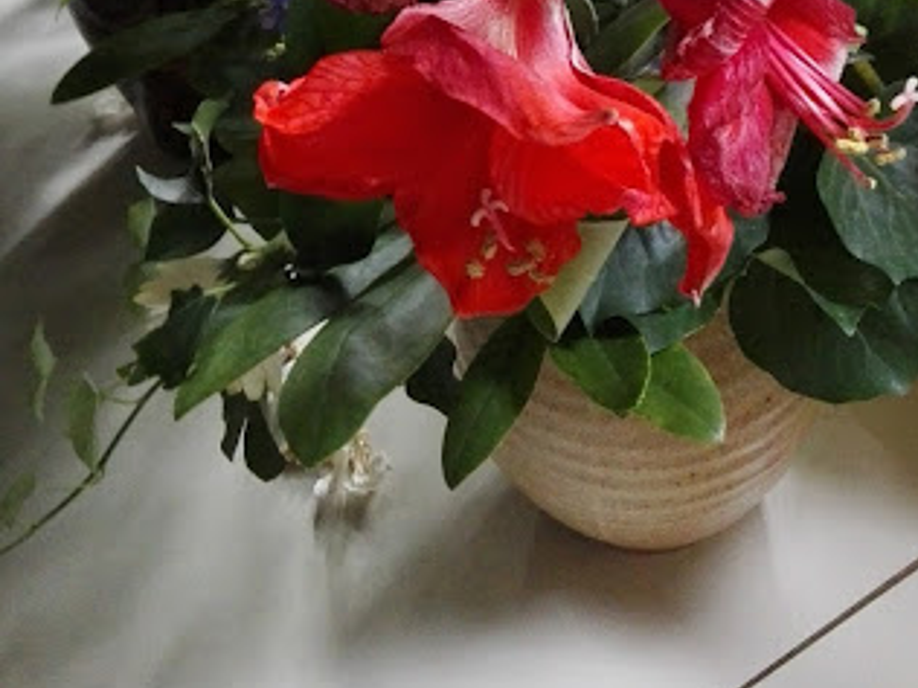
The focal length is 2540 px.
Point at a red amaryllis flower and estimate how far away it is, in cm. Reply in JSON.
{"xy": [489, 143], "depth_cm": 87.8}
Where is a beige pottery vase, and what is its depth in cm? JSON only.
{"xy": [649, 460], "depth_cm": 118.4}
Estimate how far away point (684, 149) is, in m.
0.837
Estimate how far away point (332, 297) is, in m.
1.075
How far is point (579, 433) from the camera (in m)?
1.167
